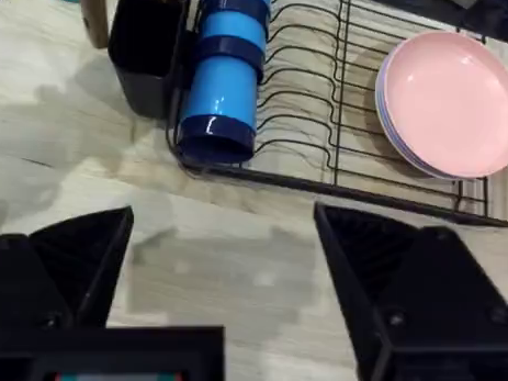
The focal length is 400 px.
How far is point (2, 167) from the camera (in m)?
0.405
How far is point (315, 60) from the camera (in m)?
0.494
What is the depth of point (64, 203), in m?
0.408
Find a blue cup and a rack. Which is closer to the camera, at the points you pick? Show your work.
Blue cup: pixel (218, 122), depth ≈ 35.5 cm
Rack: pixel (326, 154), depth ≈ 47.0 cm
Depths: 35.5 < 47.0
Answer: blue cup
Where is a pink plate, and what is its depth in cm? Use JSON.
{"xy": [452, 97], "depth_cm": 47.5}
